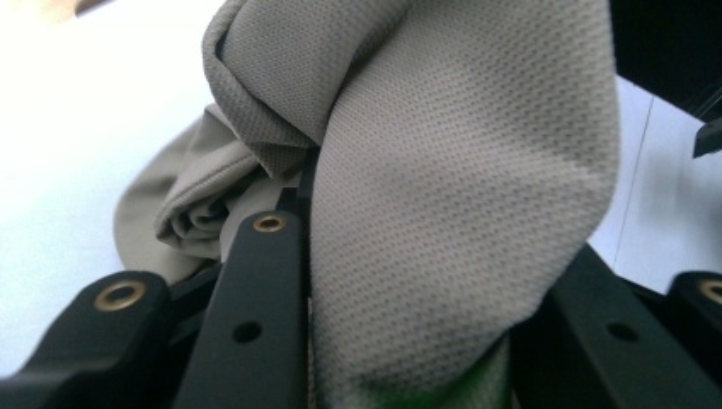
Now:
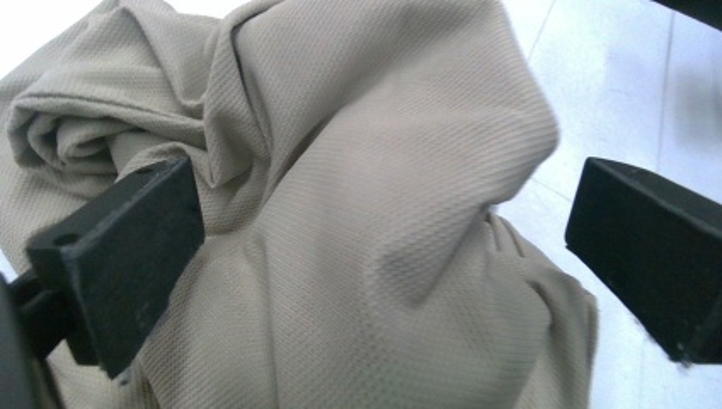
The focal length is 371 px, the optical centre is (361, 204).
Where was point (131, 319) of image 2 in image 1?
on the gripper
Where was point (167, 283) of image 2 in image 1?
on the gripper
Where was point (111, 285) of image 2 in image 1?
on the gripper
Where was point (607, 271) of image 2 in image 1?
on the gripper
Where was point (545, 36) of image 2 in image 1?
hidden
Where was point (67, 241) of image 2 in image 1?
on the gripper
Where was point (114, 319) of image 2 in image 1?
on the gripper
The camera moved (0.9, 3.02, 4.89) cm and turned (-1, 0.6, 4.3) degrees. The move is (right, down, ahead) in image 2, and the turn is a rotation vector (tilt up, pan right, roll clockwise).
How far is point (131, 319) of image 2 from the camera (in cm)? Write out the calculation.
Match in image 1: it moves with the camera, so can't triangulate
Estimated depth: about 6.3 cm
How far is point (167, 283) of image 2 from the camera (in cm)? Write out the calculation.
Match in image 1: it moves with the camera, so can't triangulate
Estimated depth: about 7.2 cm
